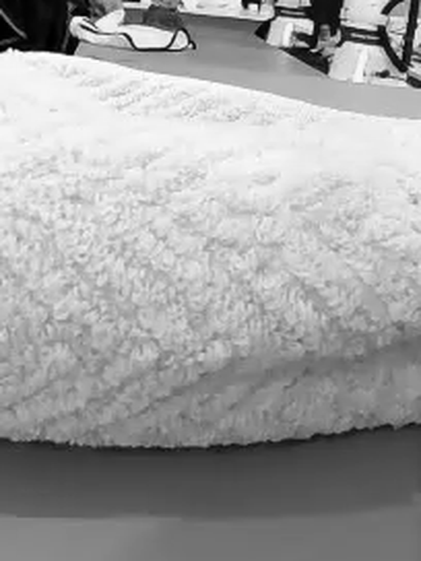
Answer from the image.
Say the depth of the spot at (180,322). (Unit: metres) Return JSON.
{"result_m": 0.135}
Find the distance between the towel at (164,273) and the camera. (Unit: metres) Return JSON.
{"result_m": 0.135}
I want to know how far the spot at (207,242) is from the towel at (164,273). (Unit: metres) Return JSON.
{"result_m": 0.010}
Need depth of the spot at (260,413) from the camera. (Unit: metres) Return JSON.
{"result_m": 0.149}
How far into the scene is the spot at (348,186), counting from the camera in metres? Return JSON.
{"result_m": 0.139}
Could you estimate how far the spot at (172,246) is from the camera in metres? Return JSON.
{"result_m": 0.135}
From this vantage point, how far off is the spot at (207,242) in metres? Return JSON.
{"result_m": 0.136}
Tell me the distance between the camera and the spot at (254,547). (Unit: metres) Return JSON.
{"result_m": 0.136}
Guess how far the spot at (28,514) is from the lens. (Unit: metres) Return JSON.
{"result_m": 0.138}
